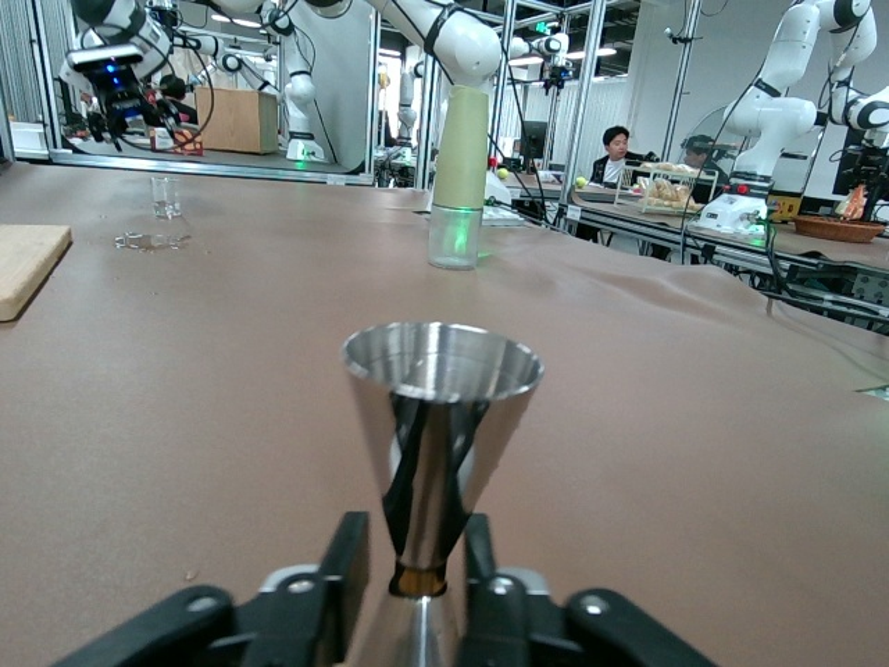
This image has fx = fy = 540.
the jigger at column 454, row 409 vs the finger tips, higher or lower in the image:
Higher.
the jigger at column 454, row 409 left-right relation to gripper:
Right.
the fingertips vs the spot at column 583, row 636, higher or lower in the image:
Higher.
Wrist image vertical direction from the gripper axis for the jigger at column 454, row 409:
Up.
